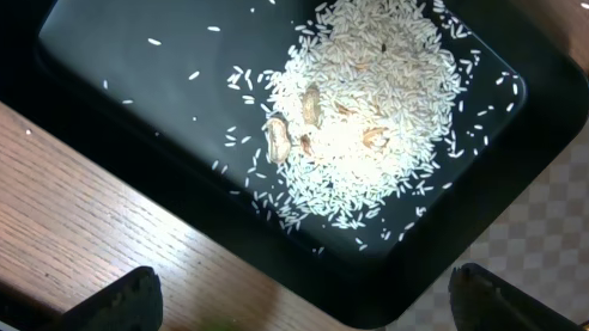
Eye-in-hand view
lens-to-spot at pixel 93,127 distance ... 22cm
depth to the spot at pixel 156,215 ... 25cm
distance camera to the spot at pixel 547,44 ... 19cm
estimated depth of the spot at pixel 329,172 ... 24cm
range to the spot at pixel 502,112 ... 23cm
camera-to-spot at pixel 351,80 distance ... 22cm
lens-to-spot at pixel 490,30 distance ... 21cm
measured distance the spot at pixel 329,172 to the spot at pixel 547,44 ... 13cm
